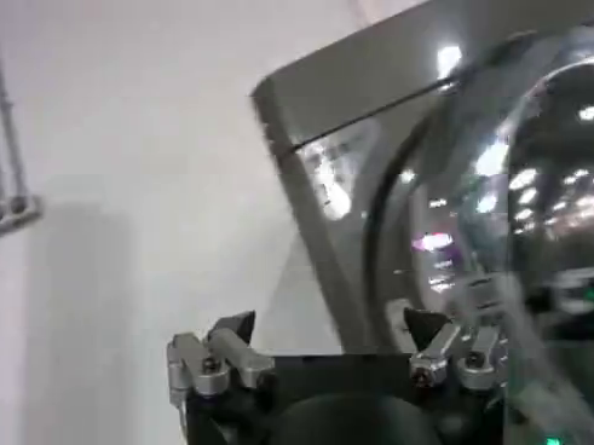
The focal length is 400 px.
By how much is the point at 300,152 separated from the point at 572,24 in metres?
0.433

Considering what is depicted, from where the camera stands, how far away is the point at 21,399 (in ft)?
4.604

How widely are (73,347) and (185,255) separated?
50.4cm

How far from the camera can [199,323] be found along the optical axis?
131.7 cm

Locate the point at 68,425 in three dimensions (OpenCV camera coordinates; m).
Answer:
(-0.756, 0.672, 1.341)

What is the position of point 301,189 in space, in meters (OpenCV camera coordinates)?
(0.008, -0.050, 0.607)

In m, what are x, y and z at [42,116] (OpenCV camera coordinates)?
(-1.017, -0.424, 1.646)

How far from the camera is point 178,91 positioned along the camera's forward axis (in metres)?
1.543

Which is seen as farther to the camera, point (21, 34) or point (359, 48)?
point (21, 34)

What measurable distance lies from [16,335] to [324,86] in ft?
4.819

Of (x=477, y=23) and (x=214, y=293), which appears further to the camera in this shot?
(x=214, y=293)

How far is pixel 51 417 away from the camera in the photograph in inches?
53.78

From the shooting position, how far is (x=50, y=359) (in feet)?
4.634

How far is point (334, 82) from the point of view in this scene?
0.621 m

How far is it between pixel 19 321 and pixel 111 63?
40.77 inches

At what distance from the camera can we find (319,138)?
2.005 ft

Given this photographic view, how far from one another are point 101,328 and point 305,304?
717mm

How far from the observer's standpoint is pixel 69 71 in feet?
5.472

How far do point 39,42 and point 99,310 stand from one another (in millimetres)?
1183

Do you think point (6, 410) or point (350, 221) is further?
point (6, 410)

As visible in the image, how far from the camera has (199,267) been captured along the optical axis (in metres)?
1.363
